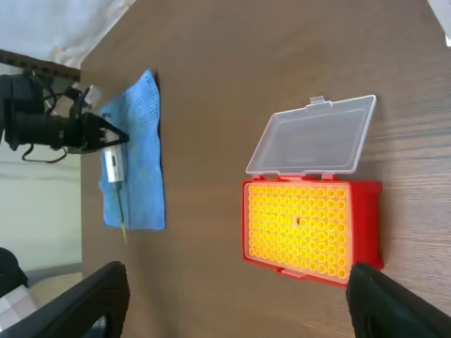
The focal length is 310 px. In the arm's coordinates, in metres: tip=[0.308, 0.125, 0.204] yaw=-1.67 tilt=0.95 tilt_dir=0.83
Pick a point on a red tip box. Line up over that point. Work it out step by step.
Red tip box: pixel (309, 230)
Spot straight below the gripper: (445, 221)
Offset right in the picture ≈ -0.087 m
Offset up in the picture ≈ -0.015 m
Picture right, in the arm's axes = (cos(yaw), sin(yaw)) = (cos(-1.67), sin(-1.67)) = (-0.099, -0.995)
Picture up, in the arm's axes = (-sin(yaw), cos(yaw)) = (0.995, -0.099)
Move = offset right · picture right + offset up · picture up = -0.087 · (-0.099, -0.995) + (-0.015) · (0.995, -0.099) = (-0.006, 0.088) m
Target = tip + move = (0.308, 0.125) + (-0.006, 0.088) = (0.302, 0.213) m
Distance to move = √((-0.006)² + 0.088²) = 0.088 m
Lined up before moving (within 0.02 m)? 0.088 ≥ 0.02, so no
